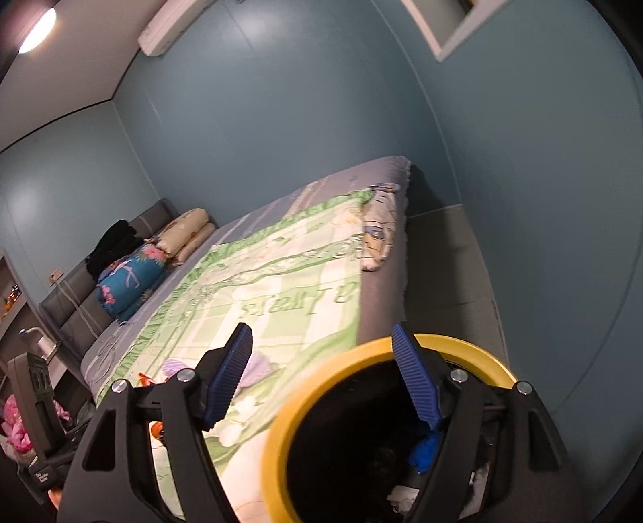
the narrow grey floor strip seen at (442, 262) depth from viewpoint - 1151 millimetres
measured depth of the spot at pixel (478, 213) - 898 millimetres
the spot at pixel (280, 187) z-depth - 1852 millimetres
the spot at pixel (504, 161) camera range - 367 millimetres
the spot at pixel (331, 97) → the narrow grey floor strip seen at (442, 262) length - 1198 millimetres
the spot at pixel (504, 161) → the spot at pixel (289, 293) length - 581 millimetres
